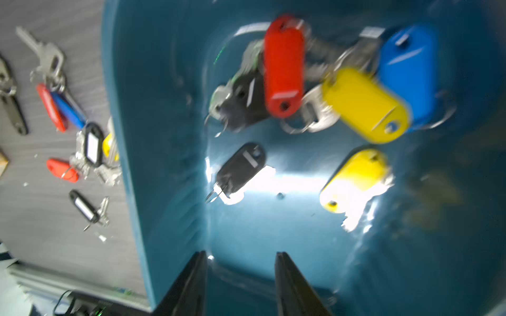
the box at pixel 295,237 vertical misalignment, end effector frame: 3.9 cm down.
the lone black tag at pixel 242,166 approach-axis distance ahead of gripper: 6.1 cm.
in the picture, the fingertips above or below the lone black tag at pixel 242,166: Below.
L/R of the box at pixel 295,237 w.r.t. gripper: Right.
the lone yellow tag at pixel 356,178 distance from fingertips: 8.6 cm.
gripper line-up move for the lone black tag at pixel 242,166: 0.4 cm left and 2.0 cm up.
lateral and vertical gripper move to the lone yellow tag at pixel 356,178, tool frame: 7.3 cm right and 2.4 cm up.
